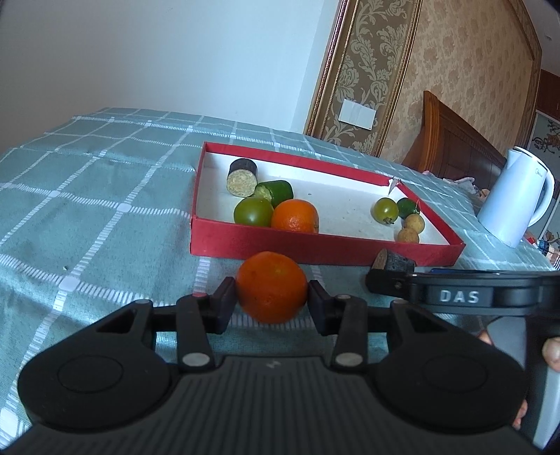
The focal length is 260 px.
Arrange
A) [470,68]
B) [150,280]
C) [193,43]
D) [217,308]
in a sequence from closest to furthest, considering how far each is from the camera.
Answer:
[217,308], [150,280], [193,43], [470,68]

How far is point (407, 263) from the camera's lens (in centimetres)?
19.8

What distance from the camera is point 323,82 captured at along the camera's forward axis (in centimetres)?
79.3

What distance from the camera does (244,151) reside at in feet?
1.115

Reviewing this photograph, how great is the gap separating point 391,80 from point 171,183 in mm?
1017

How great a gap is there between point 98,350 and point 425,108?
1.393 m

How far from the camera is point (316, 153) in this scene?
0.533 metres

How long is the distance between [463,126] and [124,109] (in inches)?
66.20

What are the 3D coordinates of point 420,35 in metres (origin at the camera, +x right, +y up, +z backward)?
(0.692, 0.871, -0.846)

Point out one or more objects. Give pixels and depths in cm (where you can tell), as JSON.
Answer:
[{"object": "red box", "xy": [315, 246], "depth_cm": 20.0}, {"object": "white kettle", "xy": [514, 202]}, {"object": "green fruit", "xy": [253, 211], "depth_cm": 20.8}]

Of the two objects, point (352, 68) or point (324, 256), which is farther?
point (352, 68)

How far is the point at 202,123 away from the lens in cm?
55.4

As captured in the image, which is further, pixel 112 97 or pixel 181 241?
pixel 112 97

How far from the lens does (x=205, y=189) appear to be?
10.95 inches

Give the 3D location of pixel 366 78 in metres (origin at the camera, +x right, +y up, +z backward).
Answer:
(0.360, 0.545, -0.847)

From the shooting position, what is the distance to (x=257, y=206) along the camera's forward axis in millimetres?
210

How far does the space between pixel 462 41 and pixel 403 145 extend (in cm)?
81.8

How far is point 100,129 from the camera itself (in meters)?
0.390
